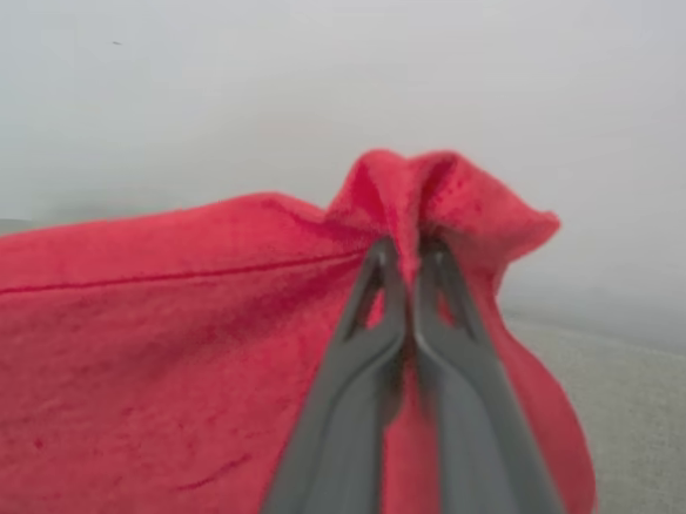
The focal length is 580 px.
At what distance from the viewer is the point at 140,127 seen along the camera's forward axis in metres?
0.702

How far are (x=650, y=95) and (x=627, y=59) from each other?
36 mm

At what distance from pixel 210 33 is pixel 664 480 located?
536 millimetres

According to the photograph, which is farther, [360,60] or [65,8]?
[65,8]

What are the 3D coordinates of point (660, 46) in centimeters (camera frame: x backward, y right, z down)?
(-38.6, 23.2, -15.4)

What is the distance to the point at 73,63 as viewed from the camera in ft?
2.224

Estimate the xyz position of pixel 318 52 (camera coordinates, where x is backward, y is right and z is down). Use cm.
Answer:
(-51.9, -2.2, -18.9)

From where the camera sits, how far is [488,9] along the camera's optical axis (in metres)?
0.425

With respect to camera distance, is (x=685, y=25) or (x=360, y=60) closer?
(x=685, y=25)

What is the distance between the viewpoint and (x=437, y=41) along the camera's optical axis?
46.2 cm

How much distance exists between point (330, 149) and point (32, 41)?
386 millimetres

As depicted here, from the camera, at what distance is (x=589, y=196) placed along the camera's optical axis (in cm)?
49.5

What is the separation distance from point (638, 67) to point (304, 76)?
0.297 m

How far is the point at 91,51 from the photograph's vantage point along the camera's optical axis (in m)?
0.651

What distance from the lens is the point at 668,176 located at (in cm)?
44.9

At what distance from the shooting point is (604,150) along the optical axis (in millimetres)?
459
